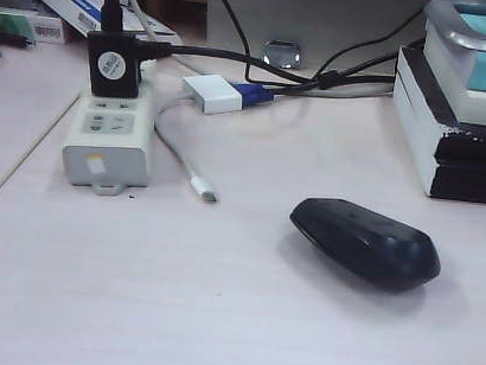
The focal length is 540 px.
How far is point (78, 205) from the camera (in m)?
0.372
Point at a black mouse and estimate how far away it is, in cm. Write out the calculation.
Position in the image: (383, 249)
Edges: (292, 212), (438, 274)
Size in the image = √((438 - 292)² + (274 - 212)²) = 159 px
Physical size ≈ 9.7 cm
Distance = focal length × physical size / size in the image = 540 × 9.7 / 159 = 32.9 cm
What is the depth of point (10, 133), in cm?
44.6
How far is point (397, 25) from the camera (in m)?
0.608
